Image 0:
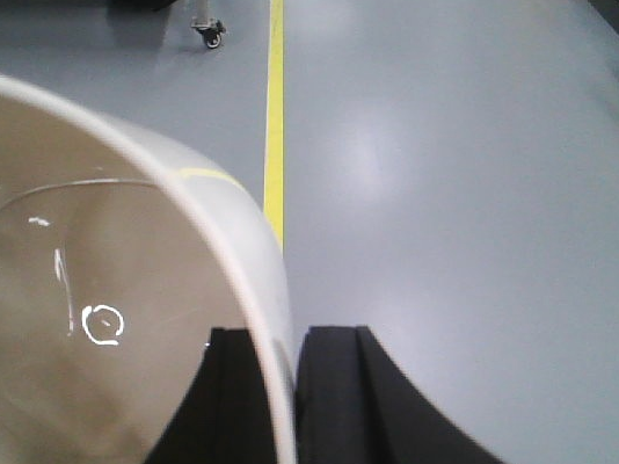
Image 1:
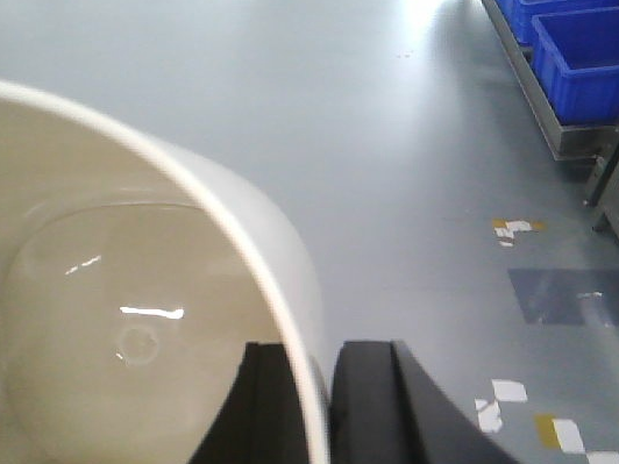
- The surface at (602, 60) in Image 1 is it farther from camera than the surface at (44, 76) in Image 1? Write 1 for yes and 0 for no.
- 0
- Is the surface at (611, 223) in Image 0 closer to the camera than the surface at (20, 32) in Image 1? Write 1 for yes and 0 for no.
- 1
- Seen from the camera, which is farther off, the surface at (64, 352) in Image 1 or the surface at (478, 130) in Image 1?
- The surface at (478, 130) in Image 1.
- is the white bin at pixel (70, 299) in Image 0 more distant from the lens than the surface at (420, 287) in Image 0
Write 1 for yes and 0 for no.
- 0
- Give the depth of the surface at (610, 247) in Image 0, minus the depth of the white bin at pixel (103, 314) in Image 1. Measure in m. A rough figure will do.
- 1.4 m.
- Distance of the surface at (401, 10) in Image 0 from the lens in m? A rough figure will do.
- 2.5 m.
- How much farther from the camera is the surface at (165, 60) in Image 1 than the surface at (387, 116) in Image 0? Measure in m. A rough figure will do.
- 0.3 m.
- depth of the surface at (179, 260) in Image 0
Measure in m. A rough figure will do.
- 0.2 m.
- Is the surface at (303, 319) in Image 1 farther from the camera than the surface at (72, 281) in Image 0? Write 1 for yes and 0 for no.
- 0
